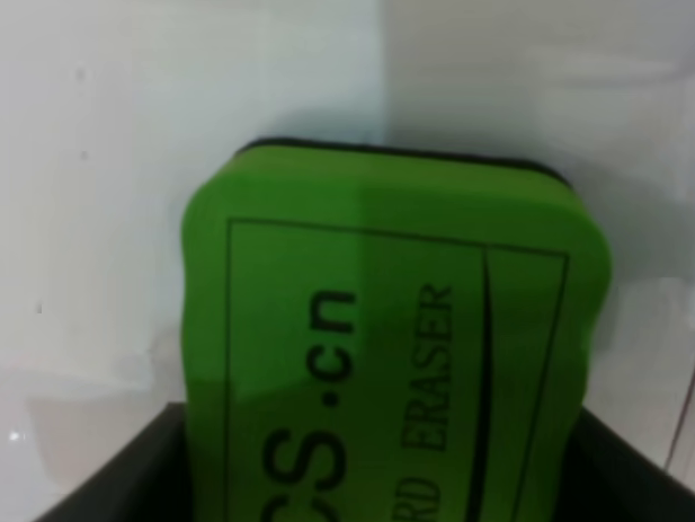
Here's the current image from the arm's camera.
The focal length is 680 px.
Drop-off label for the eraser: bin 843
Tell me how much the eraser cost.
I can't tell what the eraser cost from the photo.

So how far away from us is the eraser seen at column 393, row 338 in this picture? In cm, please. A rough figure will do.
It's roughly 10 cm from the lens.

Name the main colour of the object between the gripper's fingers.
Green

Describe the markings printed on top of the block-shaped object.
It has dark printed lettering inside a thin rectangular outline, with a thicker dark line along one side.

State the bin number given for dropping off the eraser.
The eraser should go in bin 843.

